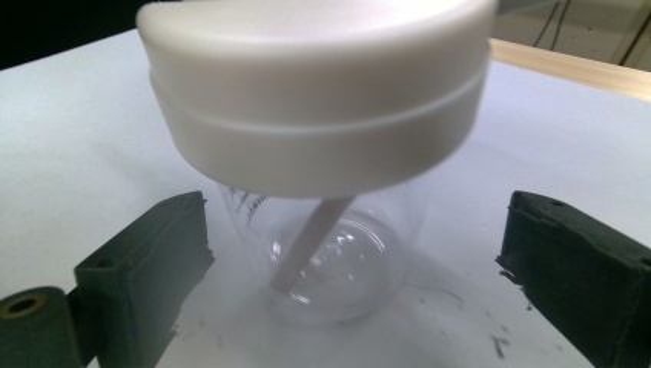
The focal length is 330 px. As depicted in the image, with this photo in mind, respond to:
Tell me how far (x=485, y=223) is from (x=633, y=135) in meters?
0.14

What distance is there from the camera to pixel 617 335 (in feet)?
0.21

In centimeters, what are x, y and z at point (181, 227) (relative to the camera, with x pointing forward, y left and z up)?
(7.1, 3.1, -0.9)

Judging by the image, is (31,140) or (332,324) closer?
(332,324)

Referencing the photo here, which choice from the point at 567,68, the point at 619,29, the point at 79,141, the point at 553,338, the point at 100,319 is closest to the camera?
the point at 100,319

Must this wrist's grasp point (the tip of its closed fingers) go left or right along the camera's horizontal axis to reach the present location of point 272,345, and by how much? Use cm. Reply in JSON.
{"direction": "left", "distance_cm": 3.0}

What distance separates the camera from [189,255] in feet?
0.25

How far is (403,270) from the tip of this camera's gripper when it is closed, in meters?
0.06

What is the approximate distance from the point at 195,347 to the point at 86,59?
0.36 meters

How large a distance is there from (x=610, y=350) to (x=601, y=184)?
16.3 centimetres

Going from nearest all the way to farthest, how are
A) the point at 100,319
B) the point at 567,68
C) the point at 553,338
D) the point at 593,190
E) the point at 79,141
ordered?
the point at 100,319, the point at 553,338, the point at 593,190, the point at 79,141, the point at 567,68

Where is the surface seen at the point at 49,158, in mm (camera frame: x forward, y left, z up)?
(229, 190, 17)

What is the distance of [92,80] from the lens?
315mm

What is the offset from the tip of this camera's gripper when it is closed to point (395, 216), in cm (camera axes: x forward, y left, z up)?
(6.6, -2.9, -1.1)

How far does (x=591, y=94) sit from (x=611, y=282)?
0.26 metres

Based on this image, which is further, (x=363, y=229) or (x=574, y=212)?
(x=363, y=229)

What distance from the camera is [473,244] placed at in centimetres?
16.3

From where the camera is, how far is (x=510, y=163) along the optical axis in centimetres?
20.5

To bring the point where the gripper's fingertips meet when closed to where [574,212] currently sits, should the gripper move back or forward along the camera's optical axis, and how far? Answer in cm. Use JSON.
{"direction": "back", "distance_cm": 3.5}

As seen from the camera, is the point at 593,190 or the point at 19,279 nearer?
the point at 19,279

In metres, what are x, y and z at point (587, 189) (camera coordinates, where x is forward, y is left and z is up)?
(0.187, -0.148, -0.003)

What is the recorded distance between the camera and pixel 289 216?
0.597 feet

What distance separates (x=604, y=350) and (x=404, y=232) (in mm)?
106

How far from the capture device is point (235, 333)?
0.451 feet

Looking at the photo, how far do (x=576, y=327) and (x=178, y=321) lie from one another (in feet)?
0.46

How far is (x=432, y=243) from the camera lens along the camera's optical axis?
0.17 meters

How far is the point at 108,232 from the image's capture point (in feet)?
0.59
